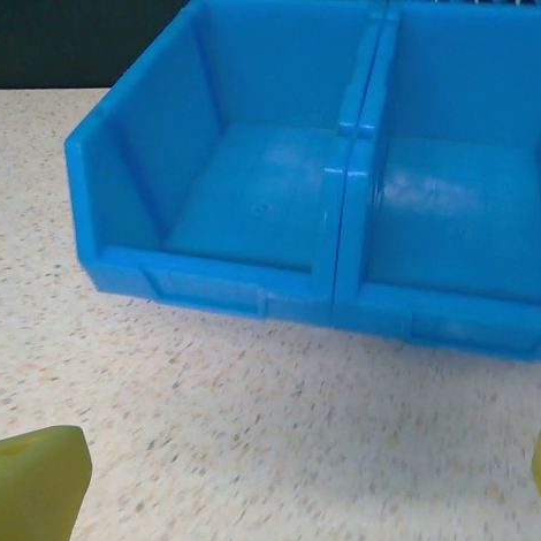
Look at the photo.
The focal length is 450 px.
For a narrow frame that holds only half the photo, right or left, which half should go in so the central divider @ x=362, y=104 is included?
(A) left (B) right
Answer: B
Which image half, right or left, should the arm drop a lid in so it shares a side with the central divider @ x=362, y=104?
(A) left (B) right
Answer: B
